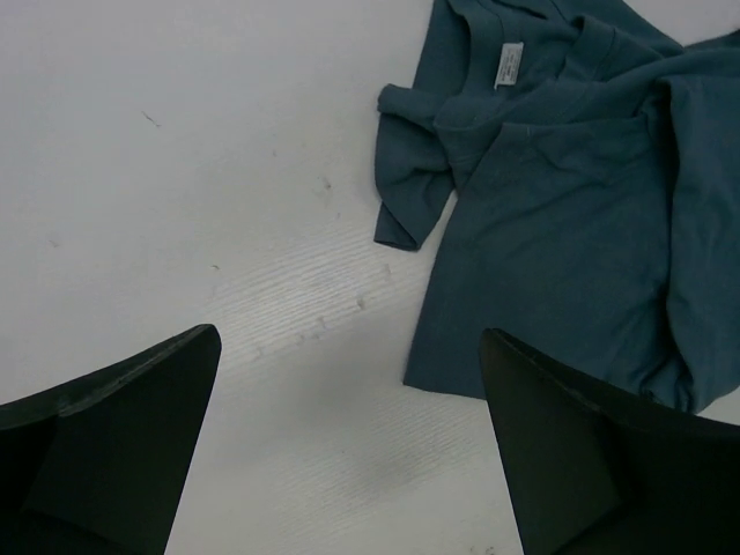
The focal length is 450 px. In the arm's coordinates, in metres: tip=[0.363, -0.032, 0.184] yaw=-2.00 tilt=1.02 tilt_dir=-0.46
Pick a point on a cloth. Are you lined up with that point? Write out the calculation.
Cloth: pixel (582, 248)
Going straight down, the gripper lands at: (347, 342)
Error right in the image ≈ 0.157 m
Error up in the image ≈ 0.062 m
Image right, in the arm's axes = (cos(yaw), sin(yaw)) = (cos(-2.00), sin(-2.00)) = (-0.416, -0.909)
Image up, in the arm's axes = (-sin(yaw), cos(yaw)) = (0.909, -0.416)
Move = error right × image right + error up × image up = 0.157 × (-0.416, -0.909) + 0.062 × (0.909, -0.416) = (-0.009, -0.169) m
Target = tip + move = (0.363, -0.032) + (-0.009, -0.169) = (0.354, -0.201) m
Distance to move = √((-0.009)² + (-0.169)²) = 0.169 m
Lined up (within 0.02 m)? 0.169 ≥ 0.02, so no
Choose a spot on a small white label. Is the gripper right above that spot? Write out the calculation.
Small white label: pixel (512, 51)
Going straight down, the gripper lands at: (347, 342)
Error right in the image ≈ 0.111 m
Error up in the image ≈ 0.196 m
Image right, in the arm's axes = (cos(yaw), sin(yaw)) = (cos(-2.00), sin(-2.00)) = (-0.416, -0.909)
Image up, in the arm's axes = (-sin(yaw), cos(yaw)) = (0.909, -0.416)
Move = error right × image right + error up × image up = 0.111 × (-0.416, -0.909) + 0.196 × (0.909, -0.416) = (0.132, -0.182) m
Target = tip + move = (0.363, -0.032) + (0.132, -0.182) = (0.495, -0.214) m
Distance to move = √(0.132² + (-0.182)²) = 0.225 m
Lined up (within 0.02 m)? 0.225 ≥ 0.02, so no
